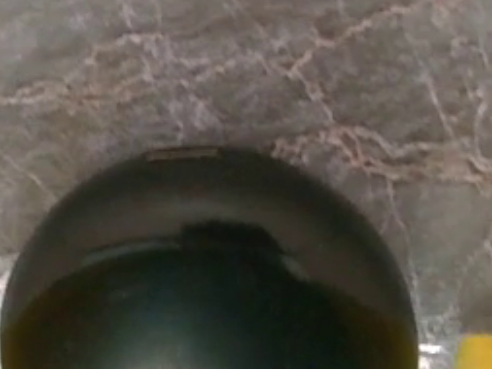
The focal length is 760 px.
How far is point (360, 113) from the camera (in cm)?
9.3
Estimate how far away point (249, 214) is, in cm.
8.1
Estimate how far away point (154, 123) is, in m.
0.10
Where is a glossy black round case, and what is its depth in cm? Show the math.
Position in the image: (209, 342)
Edge pixels: (0, 343), (417, 343)
Size in the image = 417 - 0 = 417 px
Real size ≈ 4.6 cm
Depth = focal length · real size / size in the image = 760 · 4.6 / 417 = 8.4 cm
